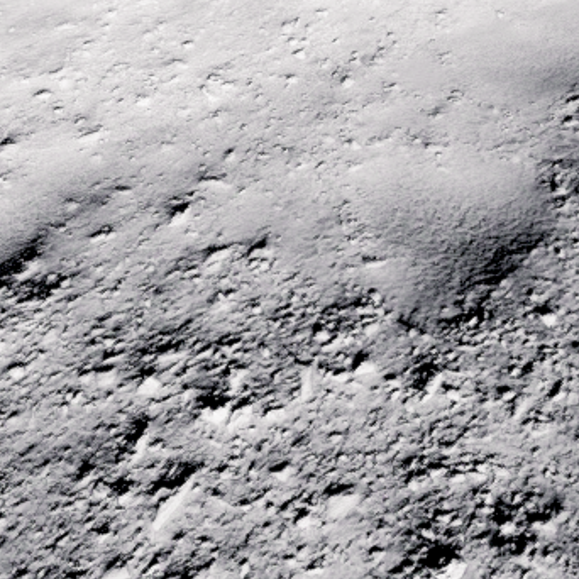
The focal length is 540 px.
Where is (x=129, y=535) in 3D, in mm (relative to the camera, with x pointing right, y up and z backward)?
(-489, -755, -1798)

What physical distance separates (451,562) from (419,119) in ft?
6.91

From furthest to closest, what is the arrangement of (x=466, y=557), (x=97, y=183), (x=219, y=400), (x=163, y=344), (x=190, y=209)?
(x=97, y=183), (x=190, y=209), (x=163, y=344), (x=219, y=400), (x=466, y=557)

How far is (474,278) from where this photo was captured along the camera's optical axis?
7.12 ft

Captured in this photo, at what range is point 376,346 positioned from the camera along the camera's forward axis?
2056 millimetres

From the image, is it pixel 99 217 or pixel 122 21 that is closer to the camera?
pixel 99 217

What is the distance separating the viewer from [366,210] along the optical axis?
2.47m

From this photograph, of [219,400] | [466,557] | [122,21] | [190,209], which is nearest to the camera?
[466,557]

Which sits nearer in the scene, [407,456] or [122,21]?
[407,456]

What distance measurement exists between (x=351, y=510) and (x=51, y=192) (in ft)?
7.30

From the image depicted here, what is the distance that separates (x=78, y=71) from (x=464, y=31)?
248 cm

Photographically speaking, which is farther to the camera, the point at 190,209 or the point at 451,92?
the point at 451,92

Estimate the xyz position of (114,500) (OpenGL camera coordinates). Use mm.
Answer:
(-560, -673, -1871)

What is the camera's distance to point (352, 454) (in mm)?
1836

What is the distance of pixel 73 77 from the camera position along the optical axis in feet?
11.3

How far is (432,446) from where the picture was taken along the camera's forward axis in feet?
5.95

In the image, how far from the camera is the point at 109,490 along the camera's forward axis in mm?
1894

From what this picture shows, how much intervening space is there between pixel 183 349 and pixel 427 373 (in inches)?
36.9

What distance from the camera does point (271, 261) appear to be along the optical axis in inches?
93.4

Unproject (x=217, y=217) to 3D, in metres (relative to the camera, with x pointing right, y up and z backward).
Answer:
(-0.34, 0.35, -2.60)

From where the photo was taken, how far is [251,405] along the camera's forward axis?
1.99 meters

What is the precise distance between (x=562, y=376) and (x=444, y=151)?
1277mm

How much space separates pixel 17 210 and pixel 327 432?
2.03 m
